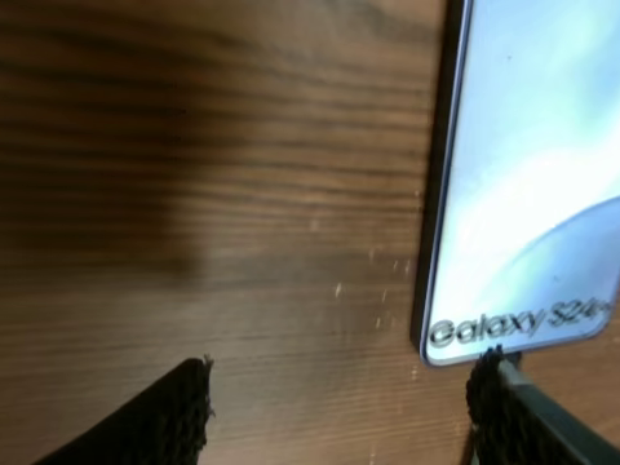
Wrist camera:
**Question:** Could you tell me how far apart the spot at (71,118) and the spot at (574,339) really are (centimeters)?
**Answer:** approx. 17.0 centimeters

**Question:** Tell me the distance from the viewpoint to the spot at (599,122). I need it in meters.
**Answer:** approx. 0.115 meters

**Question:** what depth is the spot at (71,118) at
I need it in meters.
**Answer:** approx. 0.093 meters

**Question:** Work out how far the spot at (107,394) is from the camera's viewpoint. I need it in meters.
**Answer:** approx. 0.123 meters

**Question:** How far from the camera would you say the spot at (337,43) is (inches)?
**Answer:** approx. 3.9 inches

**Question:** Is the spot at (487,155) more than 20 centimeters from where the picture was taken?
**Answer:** no

